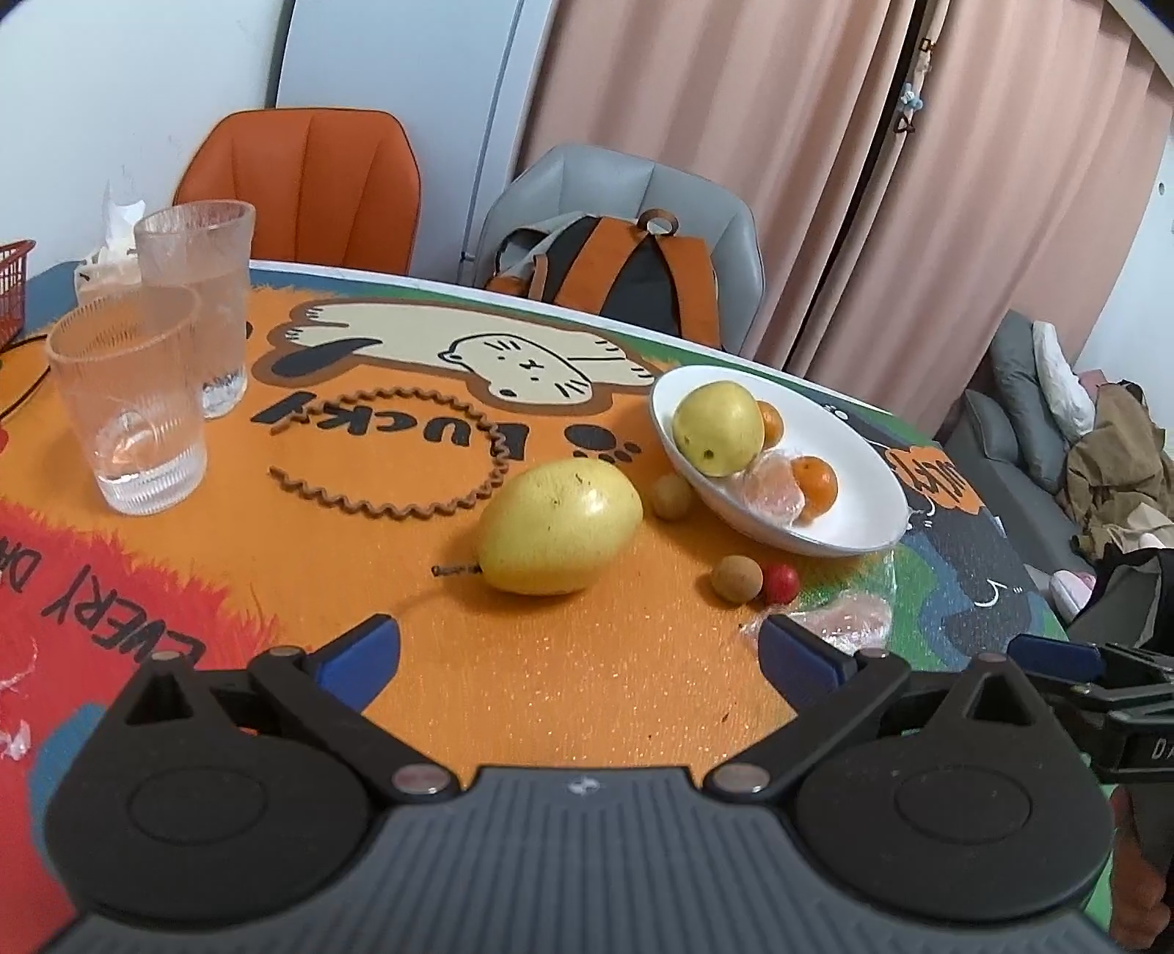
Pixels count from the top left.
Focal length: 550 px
Q: Which sits closer to the camera, the yellow pear at 560,521 or the white plate, in this frame?
A: yellow pear
Q: Grasp planning: width of the yellow pear at 560,521, in cm? Leave out the unit.
A: 7
Q: I want to know how far the backpack at 637,273 is from the yellow pear at 560,521. [cm] Leave out the unit.
A: 65
Q: Give me the range from the camera to the backpack at 637,273. [cm] Leave out the unit.
A: 77
